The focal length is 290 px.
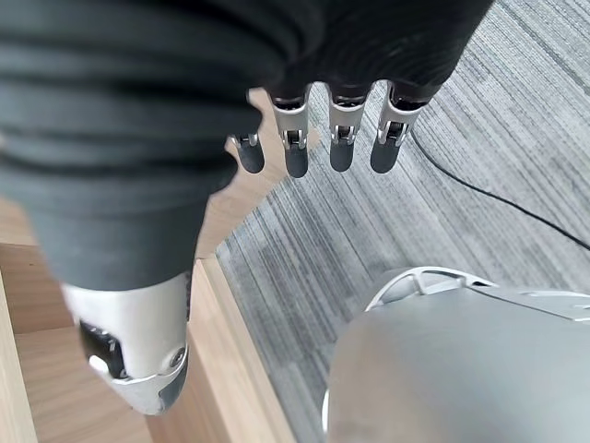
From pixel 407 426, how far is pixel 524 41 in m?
0.744

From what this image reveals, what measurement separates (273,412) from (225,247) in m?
0.405

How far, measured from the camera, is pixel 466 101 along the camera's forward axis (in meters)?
0.593

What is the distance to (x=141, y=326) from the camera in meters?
0.064

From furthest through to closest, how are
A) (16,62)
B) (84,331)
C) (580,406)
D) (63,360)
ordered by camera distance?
(63,360), (580,406), (84,331), (16,62)

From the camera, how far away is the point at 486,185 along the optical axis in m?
0.557

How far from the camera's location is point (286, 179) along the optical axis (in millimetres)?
732

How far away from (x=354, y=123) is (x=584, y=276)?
58.6 centimetres

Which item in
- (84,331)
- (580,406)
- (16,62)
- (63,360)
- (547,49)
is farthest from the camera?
(63,360)

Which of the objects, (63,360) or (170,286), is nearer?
(170,286)

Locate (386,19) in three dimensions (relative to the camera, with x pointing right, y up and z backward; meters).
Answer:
(0.022, 0.046, -0.062)

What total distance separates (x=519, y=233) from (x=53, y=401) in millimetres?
1003

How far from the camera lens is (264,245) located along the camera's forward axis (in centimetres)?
73.7

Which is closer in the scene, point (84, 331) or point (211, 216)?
point (84, 331)

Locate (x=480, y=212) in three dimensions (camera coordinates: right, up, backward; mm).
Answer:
(379, 43, -556)

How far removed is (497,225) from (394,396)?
0.519 meters

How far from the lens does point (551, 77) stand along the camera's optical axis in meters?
0.531

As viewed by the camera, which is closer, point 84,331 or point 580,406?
point 84,331

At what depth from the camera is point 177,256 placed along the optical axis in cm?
6.2

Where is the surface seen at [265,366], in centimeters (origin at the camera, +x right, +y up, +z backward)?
(-3.9, -31.6, -70.0)

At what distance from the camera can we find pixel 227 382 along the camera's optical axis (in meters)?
0.662

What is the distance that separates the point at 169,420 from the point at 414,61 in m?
0.863

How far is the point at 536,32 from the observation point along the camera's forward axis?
546 mm
